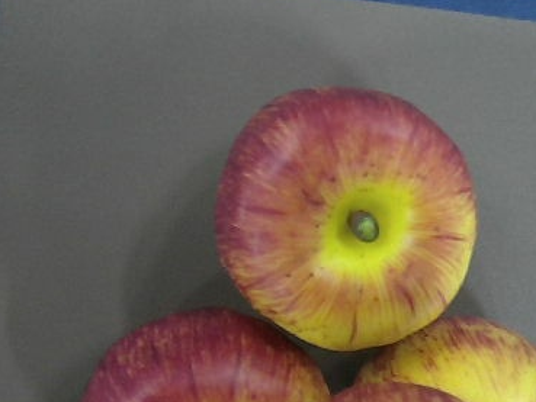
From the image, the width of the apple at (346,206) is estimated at 7 cm.
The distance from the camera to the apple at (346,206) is 16 cm.
